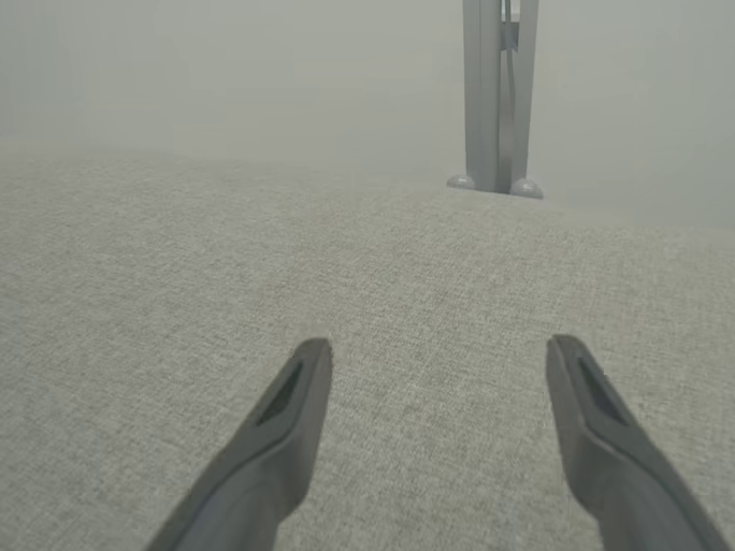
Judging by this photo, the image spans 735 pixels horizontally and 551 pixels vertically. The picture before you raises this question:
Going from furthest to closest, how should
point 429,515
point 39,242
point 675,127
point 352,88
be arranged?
1. point 352,88
2. point 675,127
3. point 39,242
4. point 429,515

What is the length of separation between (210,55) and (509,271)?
25.19 inches

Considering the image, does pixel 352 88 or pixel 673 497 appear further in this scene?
pixel 352 88

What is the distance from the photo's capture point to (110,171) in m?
0.380

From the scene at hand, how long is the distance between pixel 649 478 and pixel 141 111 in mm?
916

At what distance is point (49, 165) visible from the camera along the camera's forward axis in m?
0.403

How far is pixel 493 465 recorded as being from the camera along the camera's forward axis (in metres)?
0.131

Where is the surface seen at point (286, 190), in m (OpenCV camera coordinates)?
(-0.047, -0.050, 0.326)

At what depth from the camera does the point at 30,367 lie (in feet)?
0.621

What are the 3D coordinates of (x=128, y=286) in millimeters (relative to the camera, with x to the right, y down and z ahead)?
(-97, 5, 230)

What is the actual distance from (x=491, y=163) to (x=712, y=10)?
25.6 cm

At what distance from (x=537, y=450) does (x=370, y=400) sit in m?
0.051

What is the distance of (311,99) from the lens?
0.683 m

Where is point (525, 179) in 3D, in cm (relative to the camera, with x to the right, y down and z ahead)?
(18.3, -11.1, 60.3)

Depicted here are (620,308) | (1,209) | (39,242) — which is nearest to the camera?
(620,308)

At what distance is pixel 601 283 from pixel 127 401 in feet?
0.568

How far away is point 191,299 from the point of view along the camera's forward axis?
216 millimetres

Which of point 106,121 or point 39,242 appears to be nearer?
point 39,242

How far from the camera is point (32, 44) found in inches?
35.57

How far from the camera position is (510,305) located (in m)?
0.193

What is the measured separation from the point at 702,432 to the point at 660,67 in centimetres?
45.1

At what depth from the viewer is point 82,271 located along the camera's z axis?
24.5 centimetres

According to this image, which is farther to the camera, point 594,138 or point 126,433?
point 594,138
